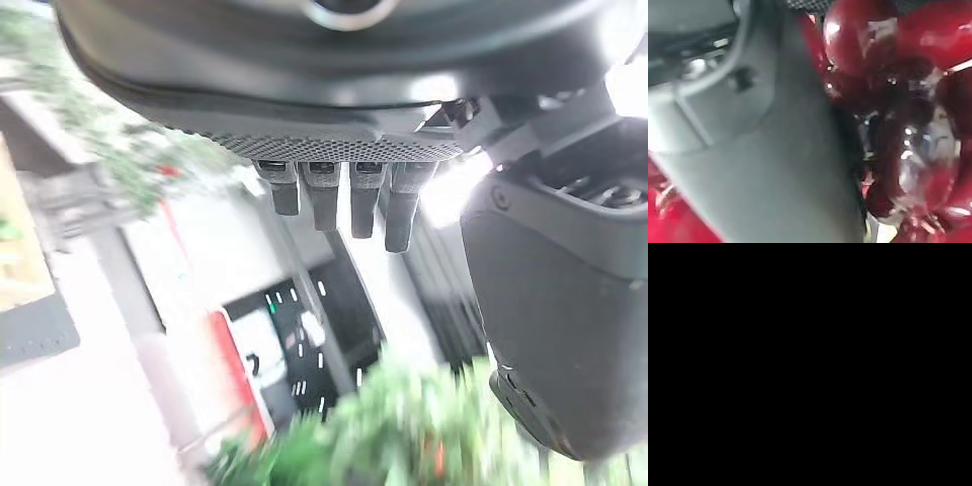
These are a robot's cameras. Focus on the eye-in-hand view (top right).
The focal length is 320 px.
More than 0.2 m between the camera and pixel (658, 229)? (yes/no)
no
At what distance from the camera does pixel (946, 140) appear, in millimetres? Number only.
74
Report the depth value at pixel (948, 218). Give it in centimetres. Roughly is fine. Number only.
9
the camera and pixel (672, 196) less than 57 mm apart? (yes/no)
no
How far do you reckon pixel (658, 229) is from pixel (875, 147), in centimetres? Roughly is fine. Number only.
6
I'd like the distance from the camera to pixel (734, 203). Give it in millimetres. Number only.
66
